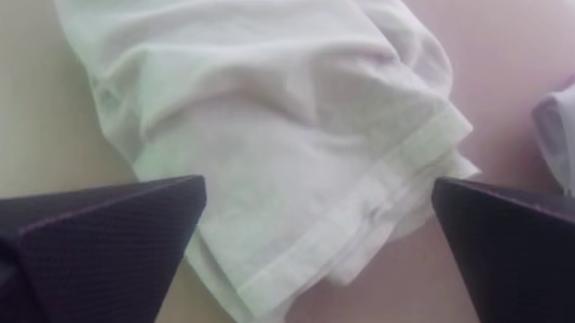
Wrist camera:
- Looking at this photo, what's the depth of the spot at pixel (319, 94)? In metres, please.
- Around 0.183 metres
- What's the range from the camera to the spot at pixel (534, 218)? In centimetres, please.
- Around 5.8 centimetres
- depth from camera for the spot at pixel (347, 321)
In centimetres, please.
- Around 23.5 centimetres
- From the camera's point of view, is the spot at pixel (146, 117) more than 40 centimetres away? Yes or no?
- No
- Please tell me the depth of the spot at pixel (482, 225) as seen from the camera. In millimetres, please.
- Around 78 millimetres
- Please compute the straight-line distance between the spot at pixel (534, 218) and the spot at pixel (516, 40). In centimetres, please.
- Around 27.2 centimetres
